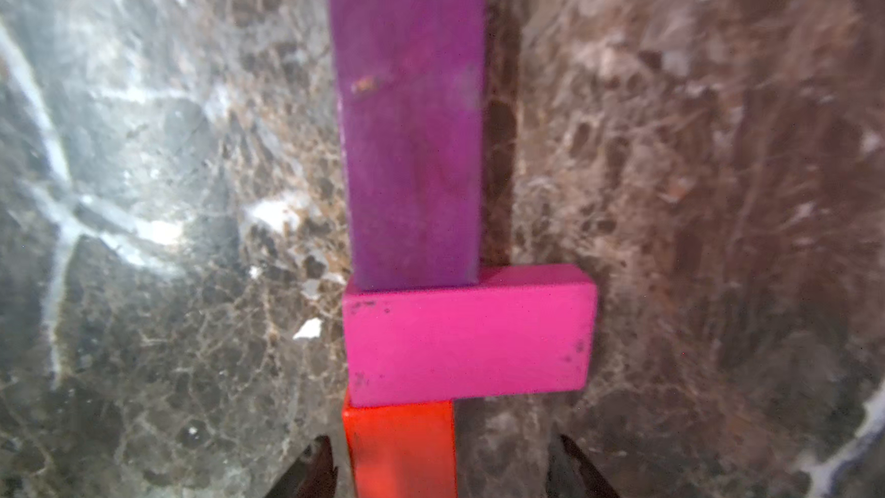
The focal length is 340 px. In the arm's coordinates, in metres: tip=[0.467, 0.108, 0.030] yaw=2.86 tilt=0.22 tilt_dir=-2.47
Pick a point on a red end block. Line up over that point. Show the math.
Red end block: pixel (400, 439)
Where the gripper would land: (440, 451)
Gap right in the picture ~ -0.011 m
Gap up in the picture ~ 0.006 m
Picture right, in the arm's axes = (cos(yaw), sin(yaw)) = (cos(2.86), sin(2.86)) = (-0.961, 0.278)
Picture up, in the arm's axes = (-sin(yaw), cos(yaw)) = (-0.278, -0.961)
Move = gap right * picture right + gap up * picture up = -0.011 * (-0.961, 0.278) + 0.006 * (-0.278, -0.961) = (0.009, -0.009) m
New position = tip + move = (0.467, 0.108) + (0.009, -0.009) = (0.476, 0.099) m
Length of the move = sqrt(0.009**2 + (-0.009)**2) = 0.013 m
Lined up before the move (within 0.02 m)? 0.013 < 0.02, so yes
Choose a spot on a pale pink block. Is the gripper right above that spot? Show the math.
Pale pink block: pixel (494, 338)
Where the gripper would land: (440, 451)
Gap right in the picture ~ 0.012 m
Gap up in the picture ~ 0.035 m
Picture right, in the arm's axes = (cos(yaw), sin(yaw)) = (cos(2.86), sin(2.86)) = (-0.961, 0.278)
Picture up, in the arm's axes = (-sin(yaw), cos(yaw)) = (-0.278, -0.961)
Move = gap right * picture right + gap up * picture up = 0.012 * (-0.961, 0.278) + 0.035 * (-0.278, -0.961) = (-0.021, -0.030) m
New position = tip + move = (0.467, 0.108) + (-0.021, -0.030) = (0.446, 0.078) m
Length of the move = sqrt((-0.021)**2 + (-0.030)**2) = 0.037 m
Lined up (within 0.02 m)? 0.037 >= 0.02, so no
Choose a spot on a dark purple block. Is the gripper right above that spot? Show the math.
Dark purple block: pixel (407, 2)
Where the gripper would land: (440, 451)
Gap right in the picture ~ -0.008 m
Gap up in the picture ~ 0.100 m
Picture right, in the arm's axes = (cos(yaw), sin(yaw)) = (cos(2.86), sin(2.86)) = (-0.961, 0.278)
Picture up, in the arm's axes = (-sin(yaw), cos(yaw)) = (-0.278, -0.961)
Move = gap right * picture right + gap up * picture up = -0.008 * (-0.961, 0.278) + 0.100 * (-0.278, -0.961) = (-0.020, -0.098) m
New position = tip + move = (0.467, 0.108) + (-0.020, -0.098) = (0.447, 0.010) m
Length of the move = sqrt((-0.020)**2 + (-0.098)**2) = 0.100 m
Lined up (within 0.02 m)? 0.100 >= 0.02, so no
